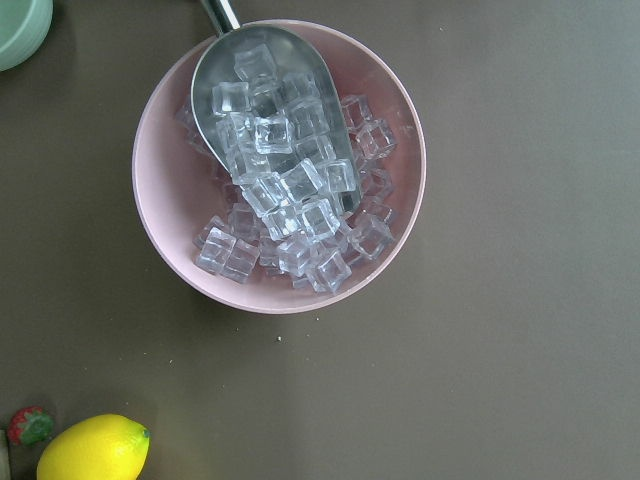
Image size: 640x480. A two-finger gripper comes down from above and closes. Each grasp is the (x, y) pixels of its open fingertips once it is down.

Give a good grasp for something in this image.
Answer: [[25, 393], [53, 448]]

